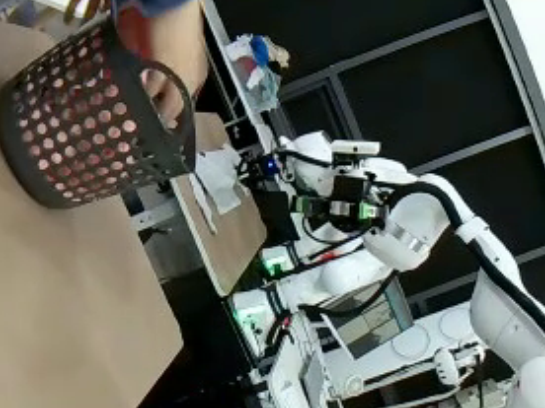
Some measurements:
what is distance of the point at 168,338 to the camera
(A) 0.3 meters (B) 1.2 meters (C) 0.6 meters
B

What's the range from the camera to the point at 470,148?
(A) 2.4 meters (B) 4.3 meters
B

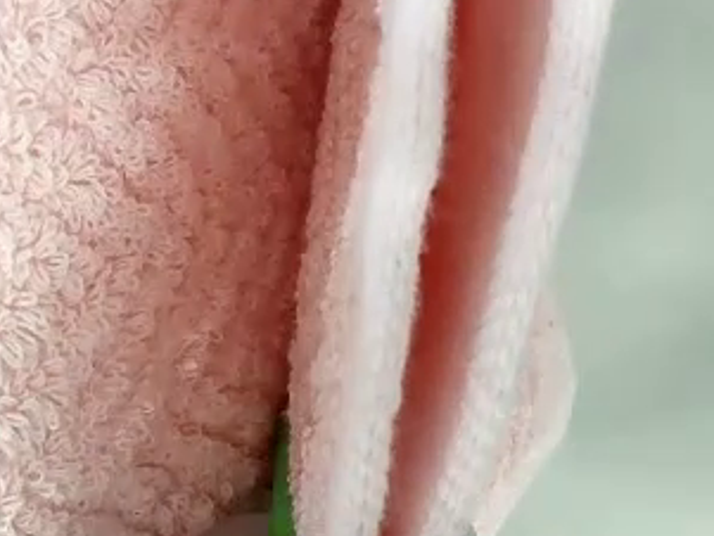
what is distance of the point at 700,162 to the camera
(A) 0.3 meters (B) 0.5 meters
B

What's the range from the camera to the point at 684,81?
(A) 4.9 meters (B) 2.3 meters (C) 0.5 meters (D) 1.1 meters
C

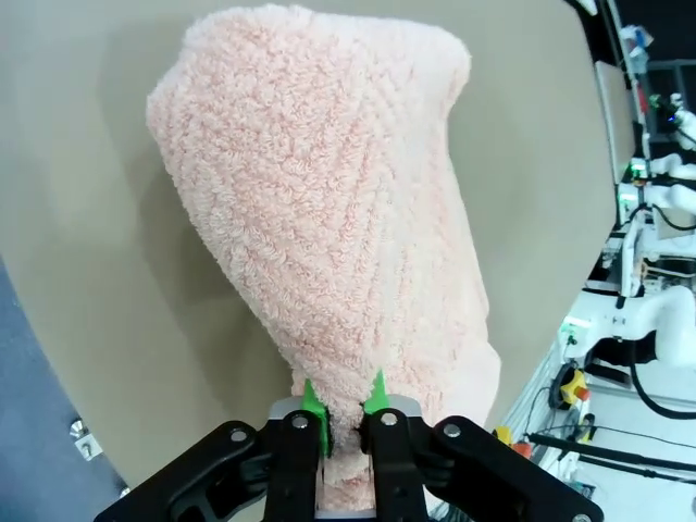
what is distance of the point at 206,27 to the camera
Roughly is fine.
0.1 meters.

What's the range from the camera to the point at 209,386? Roughly is fine.
0.2 meters.

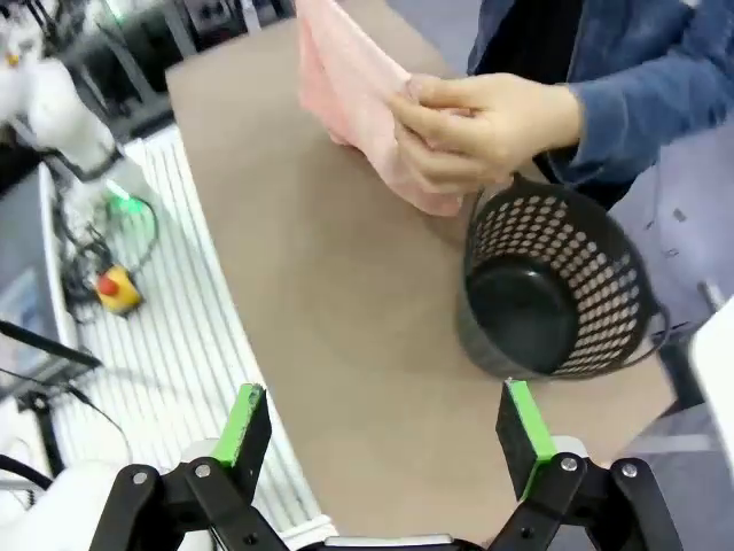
what is distance of the point at 61,242 to the camera
(A) 0.6 meters (B) 0.8 meters
B

What's the range from the camera to the point at 446,55?
(A) 3.6 meters (B) 6.3 meters (C) 2.1 meters (D) 11.1 meters
C

